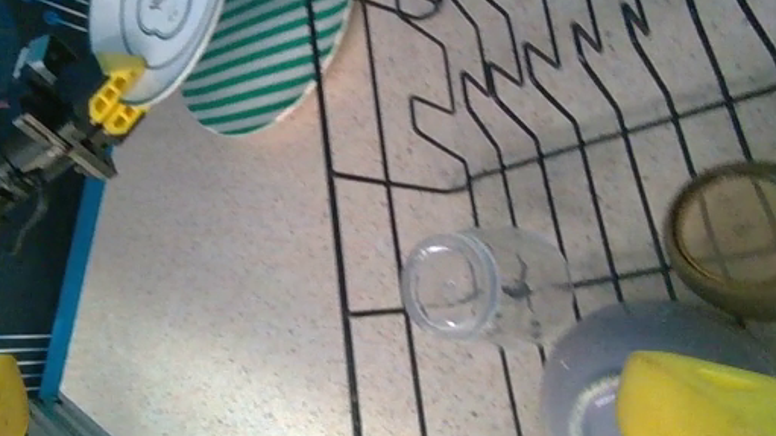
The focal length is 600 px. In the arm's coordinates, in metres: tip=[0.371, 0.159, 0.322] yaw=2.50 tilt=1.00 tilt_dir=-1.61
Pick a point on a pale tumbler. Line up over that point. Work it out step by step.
Pale tumbler: pixel (483, 287)
Spot straight below the gripper: (705, 360)
Error right in the picture ≈ -0.073 m
Error up in the picture ≈ 0.037 m
Picture right, in the arm's axes = (cos(yaw), sin(yaw)) = (cos(2.50), sin(2.50)) = (-0.801, 0.598)
Picture up, in the arm's axes = (-sin(yaw), cos(yaw)) = (-0.598, -0.801)
Move = error right · picture right + error up · picture up = -0.073 · (-0.801, 0.598) + 0.037 · (-0.598, -0.801) = (0.036, -0.073) m
Target = tip + move = (0.371, 0.159) + (0.036, -0.073) = (0.407, 0.086) m
Distance to move = √(0.036² + (-0.073)²) = 0.081 m
Already lined up (within 0.02 m)? 0.081 ≥ 0.02, so no
